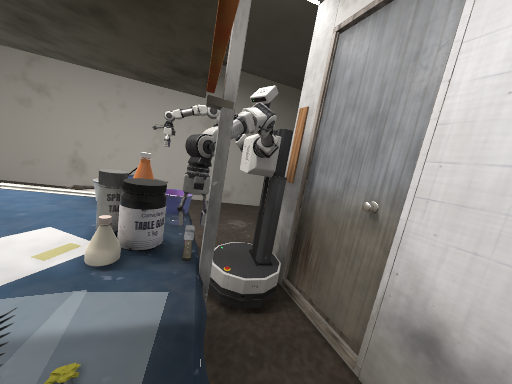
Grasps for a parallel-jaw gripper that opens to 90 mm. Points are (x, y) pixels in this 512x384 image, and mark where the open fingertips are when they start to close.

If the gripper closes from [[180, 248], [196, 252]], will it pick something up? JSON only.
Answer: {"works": true}

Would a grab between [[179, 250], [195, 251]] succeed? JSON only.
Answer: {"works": true}

